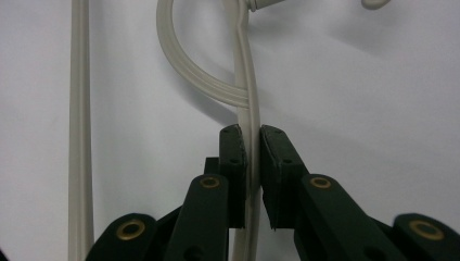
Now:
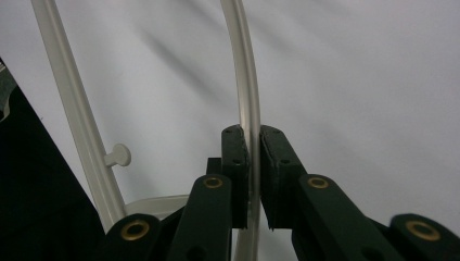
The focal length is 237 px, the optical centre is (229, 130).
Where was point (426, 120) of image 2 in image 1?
[446, 101]
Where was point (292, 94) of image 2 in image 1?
[270, 104]
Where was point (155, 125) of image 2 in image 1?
[111, 181]
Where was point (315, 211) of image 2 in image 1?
on the gripper
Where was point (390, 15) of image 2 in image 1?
out of view
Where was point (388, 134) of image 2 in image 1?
[402, 130]
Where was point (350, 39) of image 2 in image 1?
[327, 19]
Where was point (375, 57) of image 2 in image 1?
[363, 34]
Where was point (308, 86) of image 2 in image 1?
[288, 89]
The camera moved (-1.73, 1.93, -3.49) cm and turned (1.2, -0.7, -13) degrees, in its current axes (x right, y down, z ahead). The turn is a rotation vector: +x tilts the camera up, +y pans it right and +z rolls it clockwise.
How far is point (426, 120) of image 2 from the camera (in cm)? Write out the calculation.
In image 1: (446, 101)
Lens distortion: small
Without the rotation = (446, 101) rotated by (-1.2, 0.7, 13) degrees = (452, 156)
Disparity in y = 156 − 120 = 36 px
Pixels from centre = 156 − 130 = 26 px
Depth = (focal length × move down − pixels from centre × move ahead) ÷ disparity = (237 × 1.93 − 26 × (-3.49)) ÷ 36 = (457.41 − (-90.74)) ÷ 36 = 548.15 ÷ 36 = 15.2 cm
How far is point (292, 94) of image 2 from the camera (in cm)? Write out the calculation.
In image 1: (270, 104)
Lens distortion: small
Without the rotation = (270, 104) rotated by (-1.2, 0.7, 13) degrees = (277, 119)
Disparity in y = 119 − 94 = 25 px
Pixels from centre = 119 − 130 = -11 px
Depth = (focal length × move down − pixels from centre × move ahead) ÷ disparity = (237 × 1.93 − (-11) × (-3.49)) ÷ 25 = (457.41 − 38.39) ÷ 25 = 419.02 ÷ 25 = 16.8 cm
